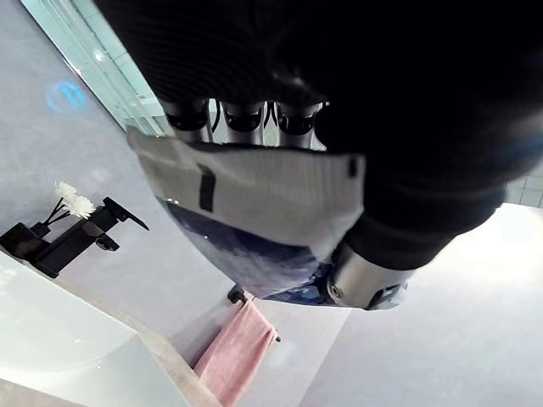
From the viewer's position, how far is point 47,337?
386 millimetres

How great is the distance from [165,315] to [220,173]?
0.720 m

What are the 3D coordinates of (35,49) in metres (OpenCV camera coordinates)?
(-0.398, -0.265, 0.408)

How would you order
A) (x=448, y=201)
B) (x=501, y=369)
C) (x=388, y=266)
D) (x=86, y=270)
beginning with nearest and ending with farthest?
1. (x=448, y=201)
2. (x=388, y=266)
3. (x=86, y=270)
4. (x=501, y=369)

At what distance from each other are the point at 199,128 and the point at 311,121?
4.3cm

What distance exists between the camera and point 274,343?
1096 millimetres

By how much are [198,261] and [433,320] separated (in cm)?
119.1

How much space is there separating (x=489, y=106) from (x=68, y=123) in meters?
0.602

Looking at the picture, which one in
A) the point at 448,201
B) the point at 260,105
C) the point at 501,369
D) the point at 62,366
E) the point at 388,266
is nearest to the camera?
the point at 448,201

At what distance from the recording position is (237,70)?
57mm

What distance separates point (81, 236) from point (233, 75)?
50.4 cm

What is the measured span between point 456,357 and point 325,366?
0.588m

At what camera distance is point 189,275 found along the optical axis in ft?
2.338

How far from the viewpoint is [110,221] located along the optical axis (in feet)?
1.543

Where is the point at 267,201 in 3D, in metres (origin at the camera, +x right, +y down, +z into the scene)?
(-0.003, -0.003, 0.073)

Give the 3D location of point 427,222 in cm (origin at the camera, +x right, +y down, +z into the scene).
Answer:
(3.3, 0.2, 5.7)

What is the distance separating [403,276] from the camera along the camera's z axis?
7.6cm

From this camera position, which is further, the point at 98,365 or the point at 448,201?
the point at 98,365

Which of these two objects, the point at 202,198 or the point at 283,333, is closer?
the point at 202,198

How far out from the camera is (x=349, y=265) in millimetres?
85

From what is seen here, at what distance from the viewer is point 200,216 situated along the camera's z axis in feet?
0.288

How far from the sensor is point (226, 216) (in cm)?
8.2

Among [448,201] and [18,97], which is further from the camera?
[18,97]
